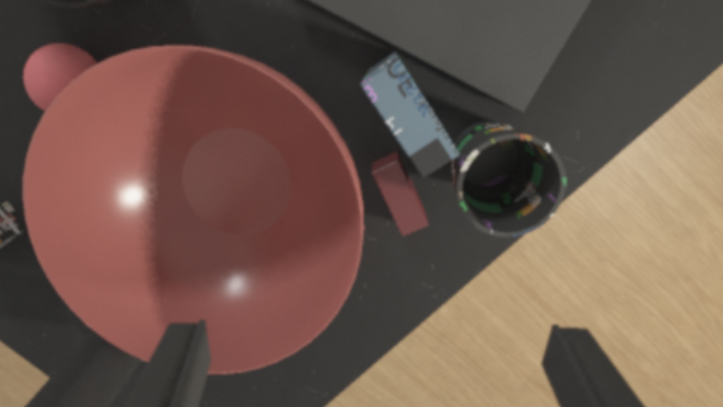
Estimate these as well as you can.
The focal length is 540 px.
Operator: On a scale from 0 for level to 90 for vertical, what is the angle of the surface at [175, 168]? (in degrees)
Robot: about 33°
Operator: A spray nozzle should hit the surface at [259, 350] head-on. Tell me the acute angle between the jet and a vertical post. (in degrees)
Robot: about 86°
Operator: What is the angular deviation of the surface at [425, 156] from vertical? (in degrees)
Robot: about 90°
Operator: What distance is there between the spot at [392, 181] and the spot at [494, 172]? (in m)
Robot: about 0.091 metres
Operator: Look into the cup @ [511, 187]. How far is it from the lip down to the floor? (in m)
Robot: about 0.096 metres
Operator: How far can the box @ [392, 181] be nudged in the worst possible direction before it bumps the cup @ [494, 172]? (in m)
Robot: about 0.033 metres
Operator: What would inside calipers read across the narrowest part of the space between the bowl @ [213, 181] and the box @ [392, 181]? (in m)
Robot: about 0.025 metres
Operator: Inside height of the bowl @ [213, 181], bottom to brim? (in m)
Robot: about 0.116 metres
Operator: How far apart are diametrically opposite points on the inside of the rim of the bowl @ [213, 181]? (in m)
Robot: about 0.230 metres
